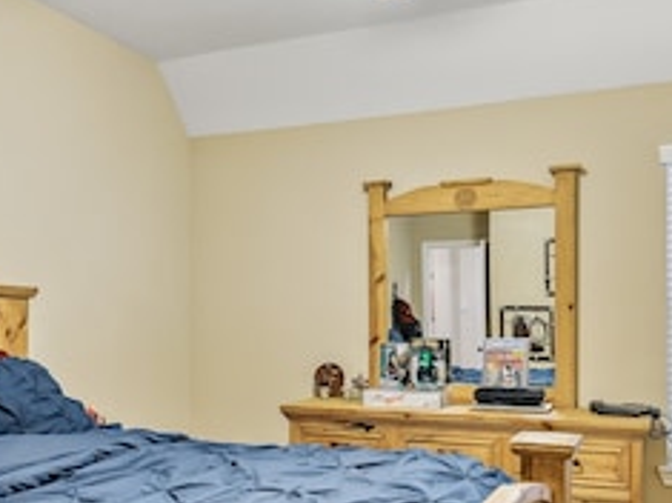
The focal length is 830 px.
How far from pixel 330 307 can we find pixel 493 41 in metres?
1.54

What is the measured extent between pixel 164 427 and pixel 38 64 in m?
1.97

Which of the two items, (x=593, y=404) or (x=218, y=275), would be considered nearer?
(x=593, y=404)

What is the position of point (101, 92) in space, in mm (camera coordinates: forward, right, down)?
(4098, -1162, -768)

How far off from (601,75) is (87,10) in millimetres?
2366

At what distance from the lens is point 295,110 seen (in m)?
4.57

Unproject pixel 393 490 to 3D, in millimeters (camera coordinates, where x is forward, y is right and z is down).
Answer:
(1974, 133, 578)

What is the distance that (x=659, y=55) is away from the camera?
3.87 m

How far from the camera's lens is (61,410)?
274 cm

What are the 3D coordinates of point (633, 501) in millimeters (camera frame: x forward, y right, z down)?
(3448, 1214, 1039)

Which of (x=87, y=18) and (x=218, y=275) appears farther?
(x=218, y=275)

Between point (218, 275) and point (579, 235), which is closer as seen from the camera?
point (579, 235)

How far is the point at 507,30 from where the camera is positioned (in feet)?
13.0

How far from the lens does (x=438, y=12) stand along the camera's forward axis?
13.1ft

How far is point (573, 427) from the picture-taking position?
3553 millimetres

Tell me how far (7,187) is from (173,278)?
1331 millimetres

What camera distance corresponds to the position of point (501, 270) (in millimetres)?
4138

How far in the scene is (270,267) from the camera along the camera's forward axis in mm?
4619

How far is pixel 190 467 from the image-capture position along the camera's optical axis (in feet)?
7.37

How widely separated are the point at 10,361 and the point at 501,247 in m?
2.39

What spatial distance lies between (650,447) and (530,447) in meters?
1.76
